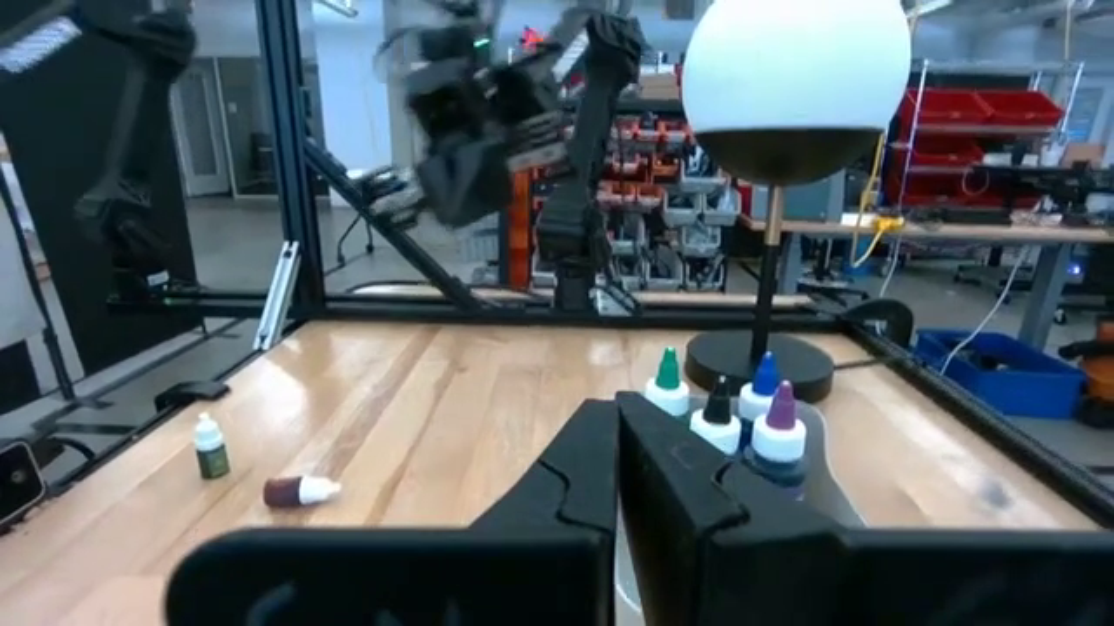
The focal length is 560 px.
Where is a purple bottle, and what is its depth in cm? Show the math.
Pixel: (775, 451)
Endpoints: (752, 439), (805, 439)
Size in pixels = 805 - 752 = 53 px
Real size ~ 2.7 cm
Depth = focal length * real size / size in pixels = 560 * 2.7 / 53 = 28.5 cm
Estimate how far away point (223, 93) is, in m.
4.50
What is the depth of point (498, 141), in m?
0.44
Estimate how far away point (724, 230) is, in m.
2.16
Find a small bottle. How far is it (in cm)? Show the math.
Pixel: (211, 449)
Endpoints: (203, 412), (216, 477)
Size in pixels = sqrt((216 - 203)**2 + (477 - 412)**2) = 66 px
Real size ~ 4.9 cm
Depth = focal length * real size / size in pixels = 560 * 4.9 / 66 = 41.6 cm
